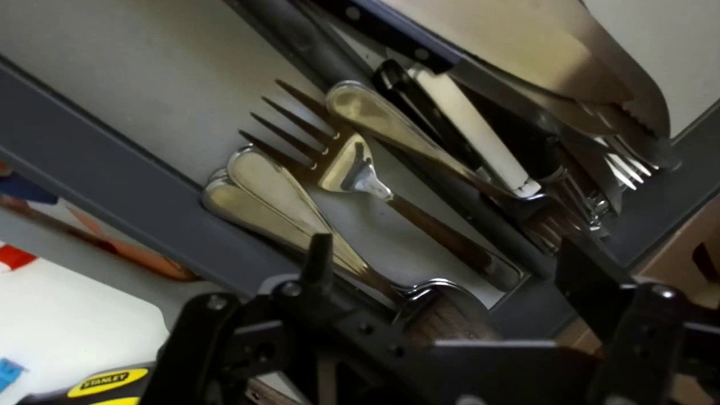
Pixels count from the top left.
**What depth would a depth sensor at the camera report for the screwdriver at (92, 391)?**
approx. 0.264 meters

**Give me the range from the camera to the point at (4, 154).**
approx. 0.166 meters

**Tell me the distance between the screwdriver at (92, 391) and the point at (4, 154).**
approx. 0.171 meters

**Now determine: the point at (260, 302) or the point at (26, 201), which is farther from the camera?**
the point at (26, 201)

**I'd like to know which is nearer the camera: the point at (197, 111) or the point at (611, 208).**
the point at (197, 111)

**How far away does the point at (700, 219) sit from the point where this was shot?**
approx. 0.264 meters

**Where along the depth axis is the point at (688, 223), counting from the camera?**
approx. 0.263 meters

